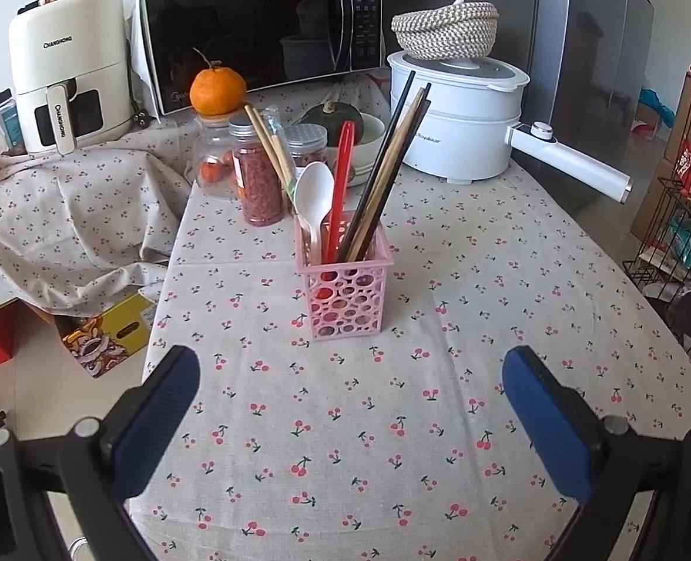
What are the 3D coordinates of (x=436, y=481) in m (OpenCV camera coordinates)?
(0.070, 0.159, 0.245)

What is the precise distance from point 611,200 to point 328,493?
137.8 cm

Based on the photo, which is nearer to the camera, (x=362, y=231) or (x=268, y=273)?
(x=362, y=231)

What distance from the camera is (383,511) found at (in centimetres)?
23.0

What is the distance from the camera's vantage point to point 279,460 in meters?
0.262

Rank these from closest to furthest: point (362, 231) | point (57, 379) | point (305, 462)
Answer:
point (305, 462) < point (362, 231) < point (57, 379)

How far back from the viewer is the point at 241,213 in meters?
0.495

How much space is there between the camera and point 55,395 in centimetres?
58.0

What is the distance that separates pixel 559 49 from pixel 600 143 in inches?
19.59

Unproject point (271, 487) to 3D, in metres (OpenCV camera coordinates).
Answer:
(-0.057, 0.162, 0.244)

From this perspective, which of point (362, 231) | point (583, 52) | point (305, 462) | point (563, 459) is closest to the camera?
point (563, 459)

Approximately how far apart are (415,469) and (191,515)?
18.0 centimetres

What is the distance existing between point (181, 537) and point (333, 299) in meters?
0.241

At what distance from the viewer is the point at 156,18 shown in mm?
379

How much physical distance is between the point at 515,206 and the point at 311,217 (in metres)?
0.358

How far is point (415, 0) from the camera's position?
0.665 meters

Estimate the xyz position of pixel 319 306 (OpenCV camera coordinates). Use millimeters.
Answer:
(-22, 23, 314)

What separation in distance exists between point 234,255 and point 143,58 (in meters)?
0.374

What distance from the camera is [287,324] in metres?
0.364

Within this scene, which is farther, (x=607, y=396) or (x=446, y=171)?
(x=446, y=171)

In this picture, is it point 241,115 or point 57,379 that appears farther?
point 57,379

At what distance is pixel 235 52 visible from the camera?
19.43 inches

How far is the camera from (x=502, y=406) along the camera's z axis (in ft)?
0.943
